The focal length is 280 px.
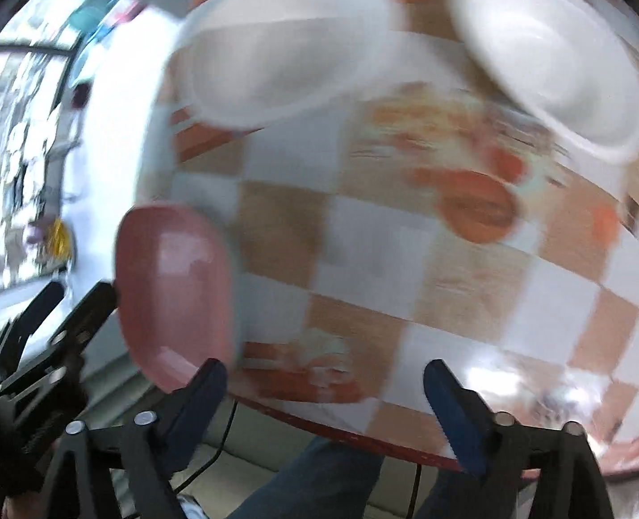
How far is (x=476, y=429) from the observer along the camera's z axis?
0.06 meters

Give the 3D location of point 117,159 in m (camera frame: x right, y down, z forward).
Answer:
(-0.239, -0.125, 0.246)

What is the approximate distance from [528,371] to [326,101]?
22.3 centimetres

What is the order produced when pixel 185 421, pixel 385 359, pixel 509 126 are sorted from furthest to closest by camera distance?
1. pixel 385 359
2. pixel 509 126
3. pixel 185 421

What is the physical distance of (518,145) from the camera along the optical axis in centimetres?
11.9

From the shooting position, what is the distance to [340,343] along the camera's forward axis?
17.7 cm

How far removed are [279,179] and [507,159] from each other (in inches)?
5.70

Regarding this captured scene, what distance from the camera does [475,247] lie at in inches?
5.53

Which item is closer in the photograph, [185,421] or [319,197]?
[185,421]

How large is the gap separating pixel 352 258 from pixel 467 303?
7.6 centimetres

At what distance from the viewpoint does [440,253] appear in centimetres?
14.9

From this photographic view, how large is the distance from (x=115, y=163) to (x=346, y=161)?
0.28 metres

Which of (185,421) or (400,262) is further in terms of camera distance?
(400,262)

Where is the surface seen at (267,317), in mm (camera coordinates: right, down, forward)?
(-37, 42, 192)

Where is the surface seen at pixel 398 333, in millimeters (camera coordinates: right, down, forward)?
(50, 46, 163)

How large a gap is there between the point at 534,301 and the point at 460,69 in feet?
0.49

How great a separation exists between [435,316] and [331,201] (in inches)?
3.73

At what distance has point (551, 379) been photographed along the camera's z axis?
125 mm

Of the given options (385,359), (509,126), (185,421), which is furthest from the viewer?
(385,359)

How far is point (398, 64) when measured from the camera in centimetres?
13.9

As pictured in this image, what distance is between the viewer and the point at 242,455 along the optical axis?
784 millimetres

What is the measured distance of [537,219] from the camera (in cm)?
12.3

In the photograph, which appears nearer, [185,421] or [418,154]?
[185,421]
